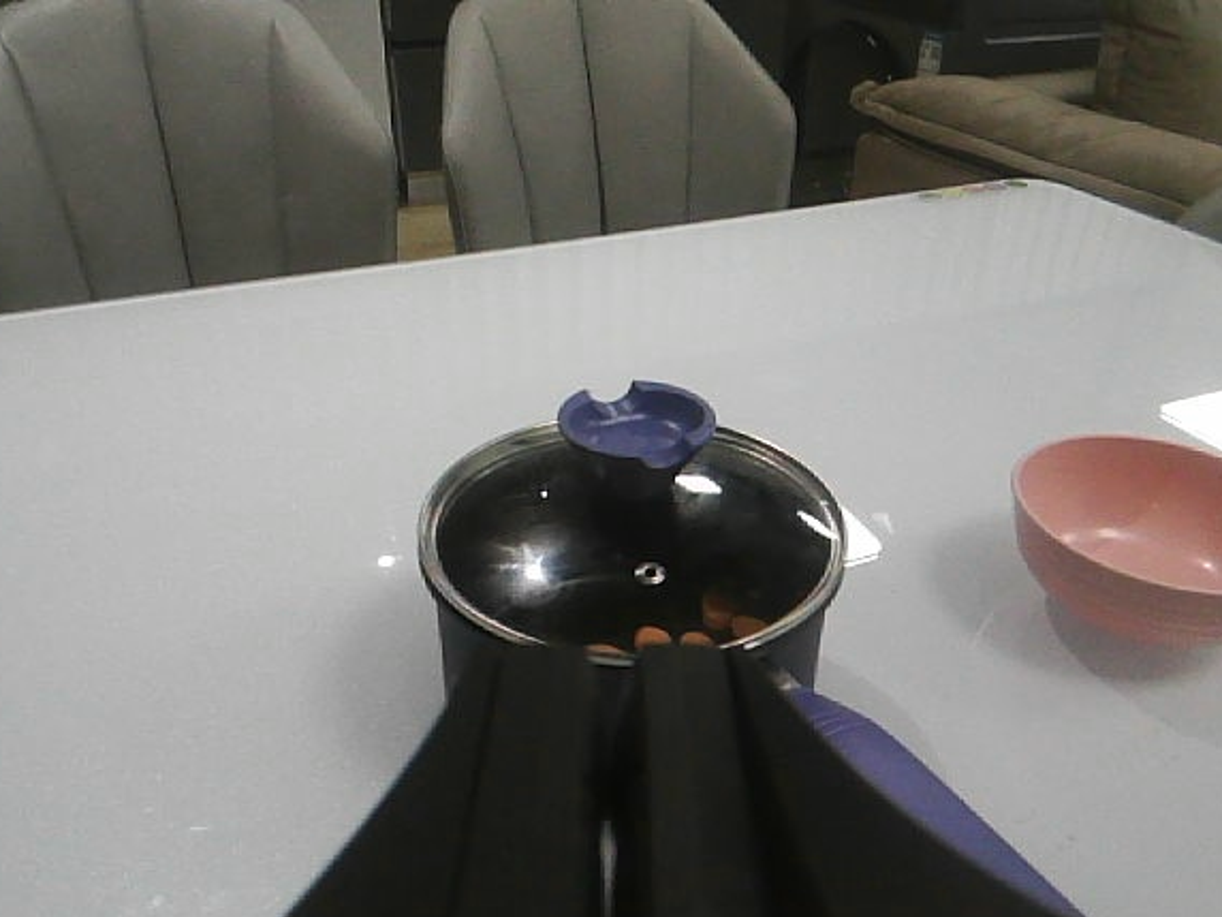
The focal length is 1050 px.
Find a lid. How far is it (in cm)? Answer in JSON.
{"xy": [729, 554], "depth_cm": 39.7}
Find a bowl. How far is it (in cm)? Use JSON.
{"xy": [1165, 544], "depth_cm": 53.1}
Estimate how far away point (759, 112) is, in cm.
133.6
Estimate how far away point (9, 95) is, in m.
1.096
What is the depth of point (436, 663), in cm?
47.7
